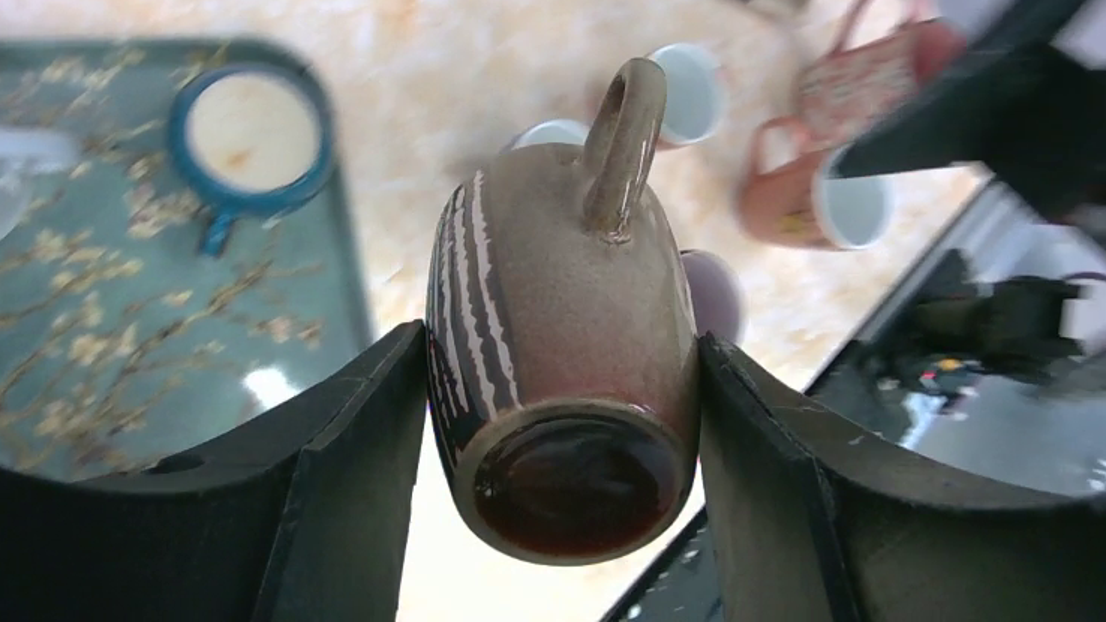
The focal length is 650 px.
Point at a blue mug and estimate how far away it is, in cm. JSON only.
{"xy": [231, 201], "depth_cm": 33.5}
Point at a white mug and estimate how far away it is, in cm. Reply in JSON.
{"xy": [690, 66], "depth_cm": 45.2}
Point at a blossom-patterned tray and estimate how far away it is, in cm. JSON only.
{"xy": [108, 343], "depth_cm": 35.5}
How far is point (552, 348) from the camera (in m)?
0.110
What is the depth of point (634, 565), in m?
0.509
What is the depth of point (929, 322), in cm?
63.8
